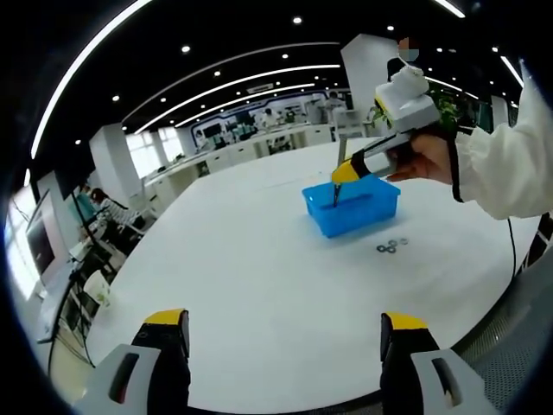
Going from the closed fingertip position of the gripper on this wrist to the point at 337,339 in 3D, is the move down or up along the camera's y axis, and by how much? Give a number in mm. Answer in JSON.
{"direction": "down", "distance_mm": 65}

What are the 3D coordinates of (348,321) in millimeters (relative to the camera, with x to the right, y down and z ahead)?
(69, 109, 179)

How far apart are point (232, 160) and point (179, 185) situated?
1.22 meters

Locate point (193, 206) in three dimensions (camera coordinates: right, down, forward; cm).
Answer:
(-36.5, -7.3, 63.5)

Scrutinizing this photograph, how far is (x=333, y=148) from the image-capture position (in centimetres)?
90.6

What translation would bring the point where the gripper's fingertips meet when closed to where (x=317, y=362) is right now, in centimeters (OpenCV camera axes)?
(2.7, 8.2, 3.1)

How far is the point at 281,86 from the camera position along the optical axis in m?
4.43

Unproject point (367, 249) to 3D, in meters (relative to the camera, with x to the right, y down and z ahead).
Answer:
(0.125, 0.038, 0.265)

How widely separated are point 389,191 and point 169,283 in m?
0.47

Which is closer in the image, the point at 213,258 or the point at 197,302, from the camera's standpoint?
the point at 197,302

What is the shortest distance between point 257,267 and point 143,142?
626.1 cm

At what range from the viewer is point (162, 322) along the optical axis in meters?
0.07

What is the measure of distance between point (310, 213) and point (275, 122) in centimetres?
533.3

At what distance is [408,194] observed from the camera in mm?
370

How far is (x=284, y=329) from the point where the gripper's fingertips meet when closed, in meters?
0.10

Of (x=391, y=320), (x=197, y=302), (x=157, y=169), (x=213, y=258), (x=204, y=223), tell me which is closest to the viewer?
(x=391, y=320)

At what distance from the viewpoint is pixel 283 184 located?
0.57 m

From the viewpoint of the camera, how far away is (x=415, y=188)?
1.267ft

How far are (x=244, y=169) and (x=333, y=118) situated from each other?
2374mm

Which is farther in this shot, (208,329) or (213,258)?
(213,258)

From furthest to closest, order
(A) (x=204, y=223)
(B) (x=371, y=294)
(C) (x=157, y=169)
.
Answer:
(C) (x=157, y=169) → (A) (x=204, y=223) → (B) (x=371, y=294)

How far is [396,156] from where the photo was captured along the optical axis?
0.19 metres

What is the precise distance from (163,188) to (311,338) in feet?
11.10

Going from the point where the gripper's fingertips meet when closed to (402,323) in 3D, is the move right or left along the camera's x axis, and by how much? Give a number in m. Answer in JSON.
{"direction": "right", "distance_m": 0.060}

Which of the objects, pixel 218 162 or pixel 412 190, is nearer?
pixel 412 190

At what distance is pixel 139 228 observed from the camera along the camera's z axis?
1.54 meters

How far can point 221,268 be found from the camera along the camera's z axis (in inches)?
11.97
